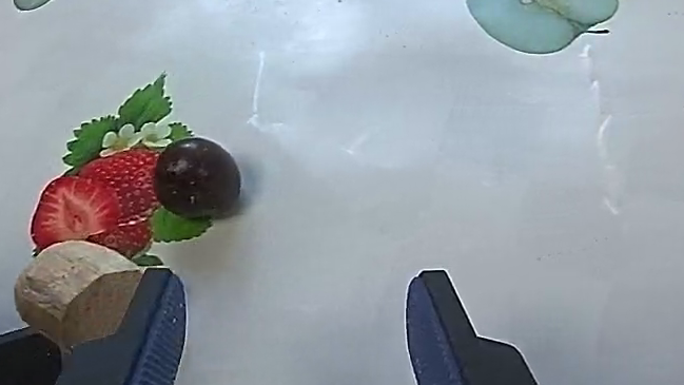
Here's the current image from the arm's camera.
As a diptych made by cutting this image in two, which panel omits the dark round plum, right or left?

right

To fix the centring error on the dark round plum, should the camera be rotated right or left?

left

